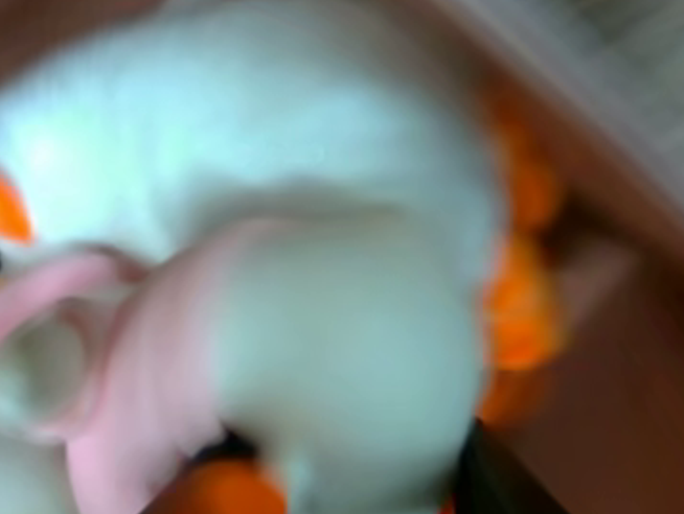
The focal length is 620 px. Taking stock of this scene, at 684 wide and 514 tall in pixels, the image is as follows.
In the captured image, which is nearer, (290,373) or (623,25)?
(290,373)

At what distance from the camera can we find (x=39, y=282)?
138mm

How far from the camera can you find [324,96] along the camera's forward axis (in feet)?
0.432

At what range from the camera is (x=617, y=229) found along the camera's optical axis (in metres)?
0.186

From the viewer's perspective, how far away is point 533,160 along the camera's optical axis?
0.544ft

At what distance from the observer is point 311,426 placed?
0.285 ft

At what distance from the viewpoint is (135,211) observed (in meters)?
0.142

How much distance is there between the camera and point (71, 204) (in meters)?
0.147

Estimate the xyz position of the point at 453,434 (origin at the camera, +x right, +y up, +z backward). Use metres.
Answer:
(0.016, -0.026, -0.092)

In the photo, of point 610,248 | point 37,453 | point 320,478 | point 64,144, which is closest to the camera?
point 320,478

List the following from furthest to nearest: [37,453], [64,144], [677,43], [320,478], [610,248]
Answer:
[610,248] > [677,43] > [64,144] > [37,453] > [320,478]

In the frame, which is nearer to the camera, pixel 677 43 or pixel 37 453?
pixel 37 453

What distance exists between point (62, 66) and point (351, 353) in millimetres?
106

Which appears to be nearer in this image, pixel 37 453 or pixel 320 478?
pixel 320 478

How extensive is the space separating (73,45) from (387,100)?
0.258 feet

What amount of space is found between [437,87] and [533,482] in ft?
0.303

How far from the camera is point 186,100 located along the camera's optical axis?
13.7 cm

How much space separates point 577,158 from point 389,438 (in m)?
0.117

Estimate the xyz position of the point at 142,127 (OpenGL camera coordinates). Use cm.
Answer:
(-4.5, 2.9, -14.1)

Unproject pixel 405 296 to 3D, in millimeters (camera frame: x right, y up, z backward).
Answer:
(10, -6, -98)

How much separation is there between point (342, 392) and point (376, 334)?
0.010 metres

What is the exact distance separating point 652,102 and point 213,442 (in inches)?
5.98

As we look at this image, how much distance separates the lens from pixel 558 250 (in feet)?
0.609
